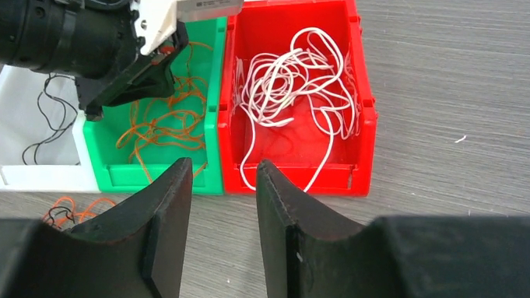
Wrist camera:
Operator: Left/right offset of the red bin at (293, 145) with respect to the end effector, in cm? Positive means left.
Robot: -6.7
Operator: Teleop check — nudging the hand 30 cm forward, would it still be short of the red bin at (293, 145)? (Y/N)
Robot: N
